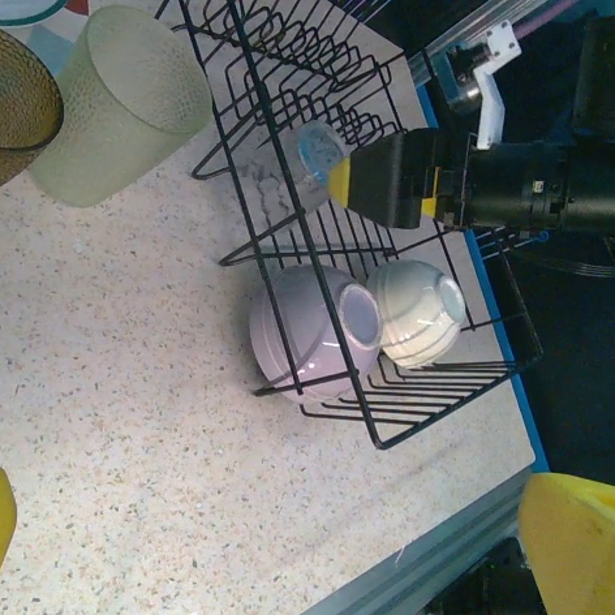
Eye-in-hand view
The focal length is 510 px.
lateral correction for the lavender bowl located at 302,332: Right
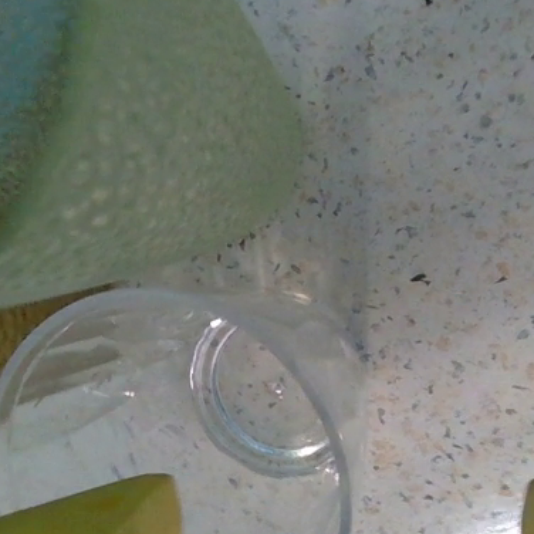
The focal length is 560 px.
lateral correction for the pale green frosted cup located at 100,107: Left
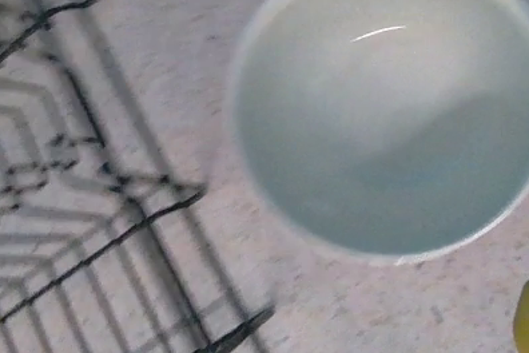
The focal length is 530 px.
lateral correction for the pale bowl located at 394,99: Right
